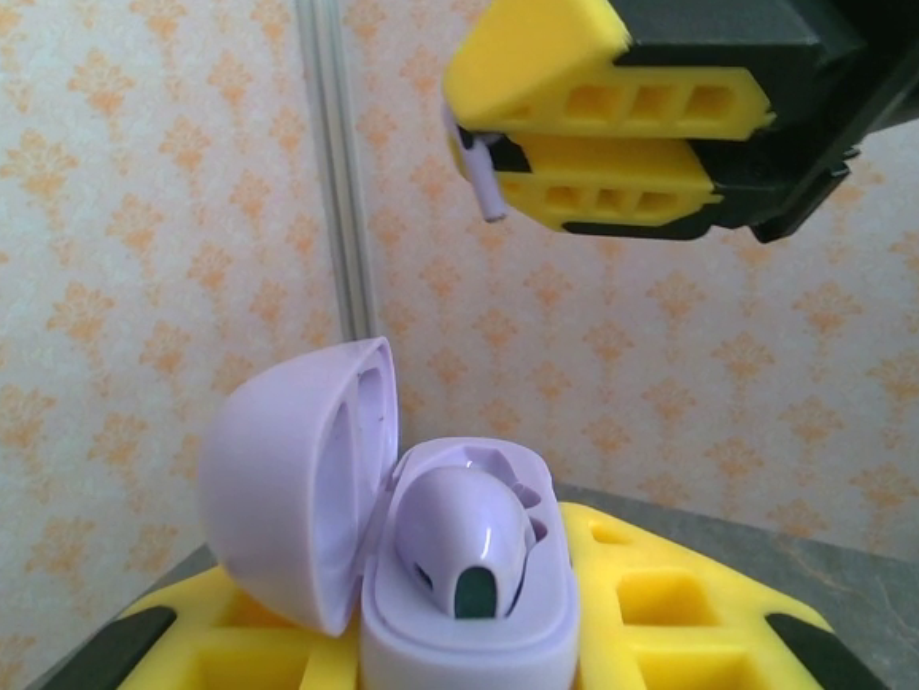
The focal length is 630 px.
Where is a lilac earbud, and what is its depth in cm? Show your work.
Location: (463, 530)
Edges: (440, 607), (483, 473)
Span in pixels = √((483 − 440)² + (607 − 473)²) = 141 px
Physical span ≈ 1.3 cm
Distance = focal length × physical span / span in pixels = 630 × 1.3 / 141 = 5.8 cm
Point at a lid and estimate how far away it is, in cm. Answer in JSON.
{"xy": [301, 444], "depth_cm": 5.3}
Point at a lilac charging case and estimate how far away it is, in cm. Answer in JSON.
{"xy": [301, 482], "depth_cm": 5.1}
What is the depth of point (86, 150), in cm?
52.2
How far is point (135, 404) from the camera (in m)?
0.59
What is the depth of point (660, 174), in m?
0.15
